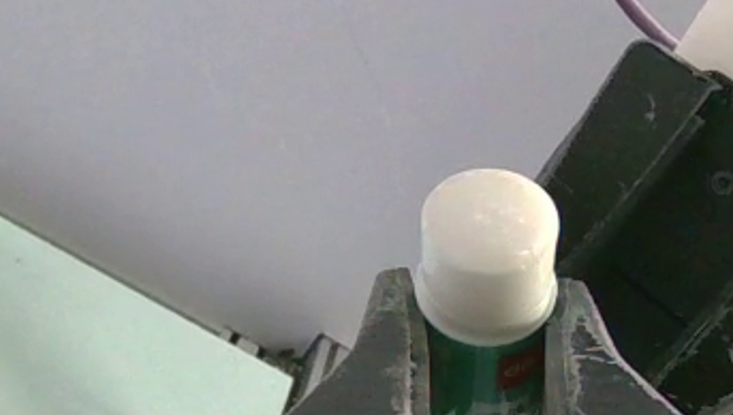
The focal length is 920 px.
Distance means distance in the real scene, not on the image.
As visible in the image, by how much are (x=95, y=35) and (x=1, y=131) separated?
0.448ft

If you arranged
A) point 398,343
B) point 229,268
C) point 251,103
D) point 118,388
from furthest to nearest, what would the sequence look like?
point 229,268 → point 251,103 → point 118,388 → point 398,343

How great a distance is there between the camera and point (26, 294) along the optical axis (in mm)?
807

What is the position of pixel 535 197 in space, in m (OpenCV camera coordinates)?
(0.024, -0.001, 0.126)

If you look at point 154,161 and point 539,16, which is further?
point 154,161

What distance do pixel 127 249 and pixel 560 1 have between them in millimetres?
487

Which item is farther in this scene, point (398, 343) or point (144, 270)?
point (144, 270)

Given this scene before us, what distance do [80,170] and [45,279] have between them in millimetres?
132

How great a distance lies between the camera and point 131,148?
2.983ft

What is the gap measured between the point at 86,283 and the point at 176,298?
12.9 cm

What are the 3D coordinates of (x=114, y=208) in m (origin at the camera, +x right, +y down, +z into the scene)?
(-0.239, 0.000, 0.938)

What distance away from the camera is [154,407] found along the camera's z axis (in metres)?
0.780

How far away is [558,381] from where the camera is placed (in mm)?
102

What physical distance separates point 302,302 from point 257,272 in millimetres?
54

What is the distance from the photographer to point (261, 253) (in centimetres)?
94.0

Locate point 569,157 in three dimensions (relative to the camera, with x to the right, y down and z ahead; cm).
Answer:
(4.7, -1.2, 20.8)

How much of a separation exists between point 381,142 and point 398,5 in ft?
0.432

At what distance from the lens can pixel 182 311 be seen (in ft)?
3.181

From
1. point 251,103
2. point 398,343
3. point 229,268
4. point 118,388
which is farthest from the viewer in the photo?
point 229,268

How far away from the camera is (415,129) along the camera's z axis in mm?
867

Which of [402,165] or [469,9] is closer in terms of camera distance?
[469,9]

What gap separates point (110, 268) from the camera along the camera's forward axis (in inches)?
37.99

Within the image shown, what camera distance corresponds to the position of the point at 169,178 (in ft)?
3.014
